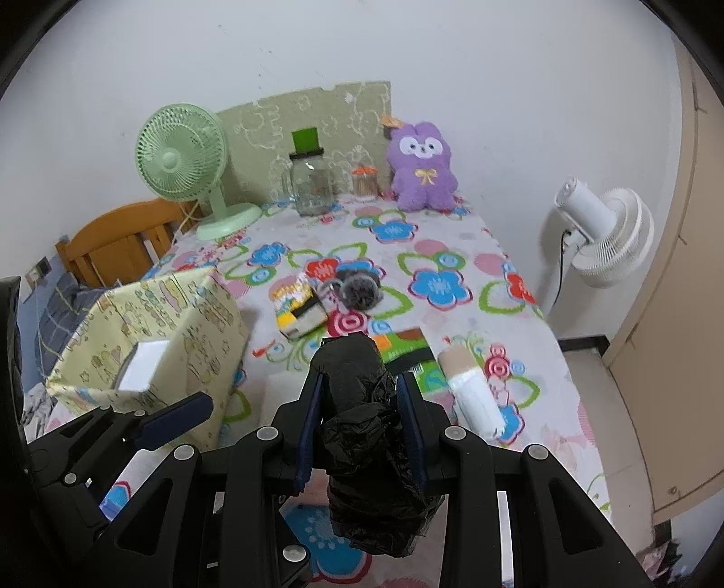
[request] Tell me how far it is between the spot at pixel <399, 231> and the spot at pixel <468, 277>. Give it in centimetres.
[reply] 16.6 cm.
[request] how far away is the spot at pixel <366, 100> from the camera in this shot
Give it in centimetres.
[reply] 50.4 cm.
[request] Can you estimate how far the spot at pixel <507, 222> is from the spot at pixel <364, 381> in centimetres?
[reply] 75.3 cm.
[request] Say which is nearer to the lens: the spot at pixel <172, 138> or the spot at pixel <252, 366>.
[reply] The spot at pixel <252, 366>.
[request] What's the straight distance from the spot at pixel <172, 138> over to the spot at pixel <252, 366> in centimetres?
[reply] 45.2 cm.
